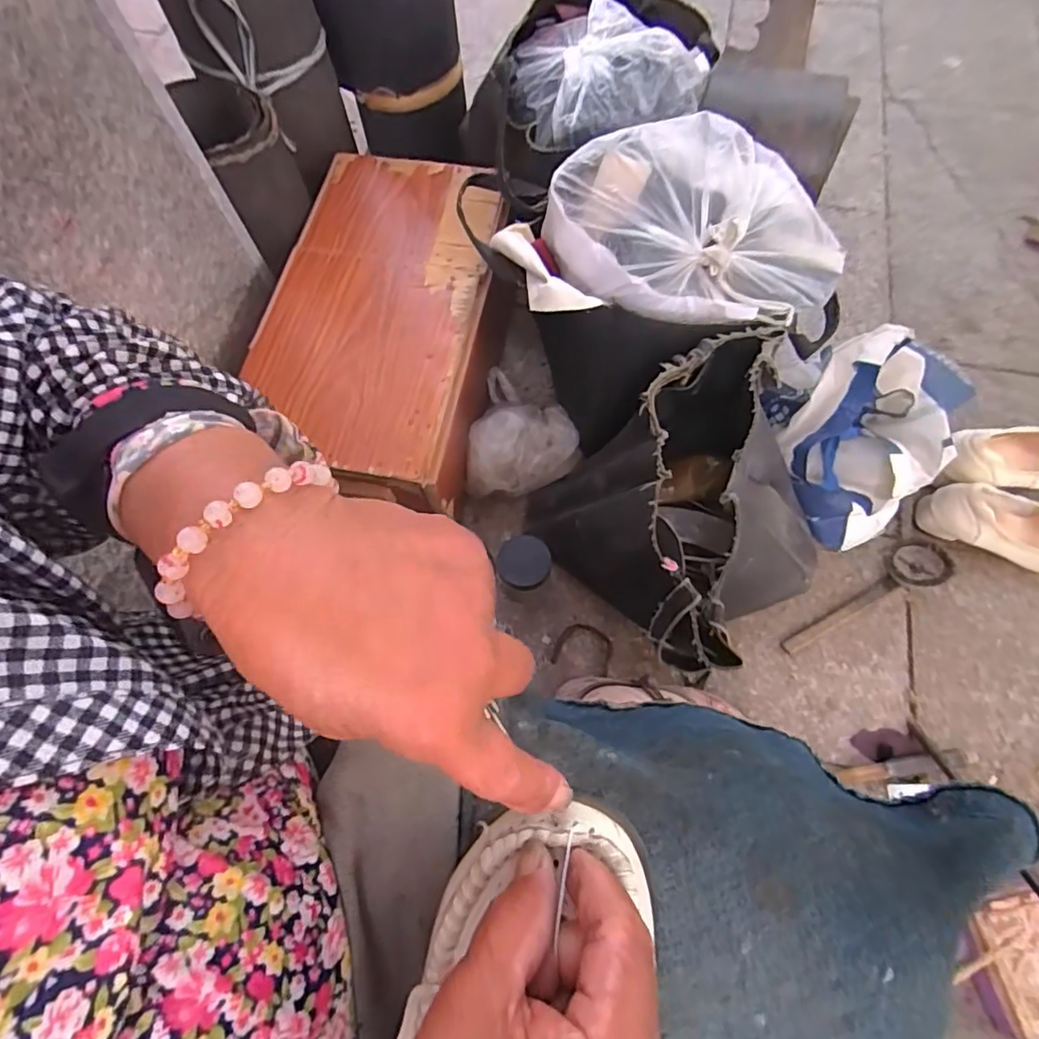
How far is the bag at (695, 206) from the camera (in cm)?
59.7
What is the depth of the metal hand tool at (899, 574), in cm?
70.0
